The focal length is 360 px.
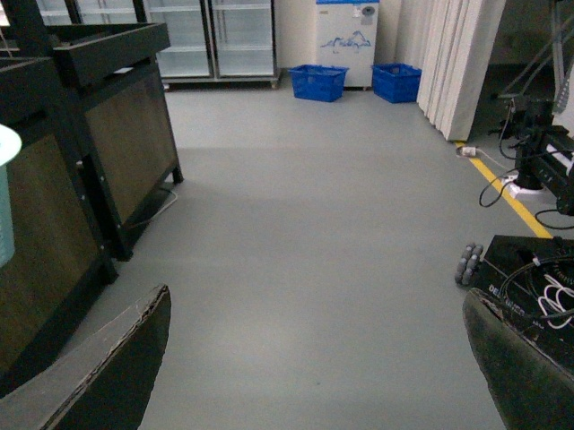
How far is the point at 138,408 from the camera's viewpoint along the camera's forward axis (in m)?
0.08

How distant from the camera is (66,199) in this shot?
1.02m

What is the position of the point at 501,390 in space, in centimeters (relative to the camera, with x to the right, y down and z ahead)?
(5.1, 4.1, 8.4)

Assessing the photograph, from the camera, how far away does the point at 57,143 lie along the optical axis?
0.98 metres

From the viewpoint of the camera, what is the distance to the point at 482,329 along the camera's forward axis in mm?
90

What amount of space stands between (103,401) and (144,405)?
0.057 ft

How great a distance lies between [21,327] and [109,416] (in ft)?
3.35

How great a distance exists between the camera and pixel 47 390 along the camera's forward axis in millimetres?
63

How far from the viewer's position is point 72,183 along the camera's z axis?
1.04 meters

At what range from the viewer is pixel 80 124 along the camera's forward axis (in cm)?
107.2

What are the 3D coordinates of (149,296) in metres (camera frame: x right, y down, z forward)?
(-0.034, 0.019, 0.089)

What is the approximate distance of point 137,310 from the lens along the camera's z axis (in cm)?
8.3

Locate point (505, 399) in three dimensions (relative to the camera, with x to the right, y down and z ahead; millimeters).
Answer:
(51, 43, 83)

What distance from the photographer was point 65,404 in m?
0.06
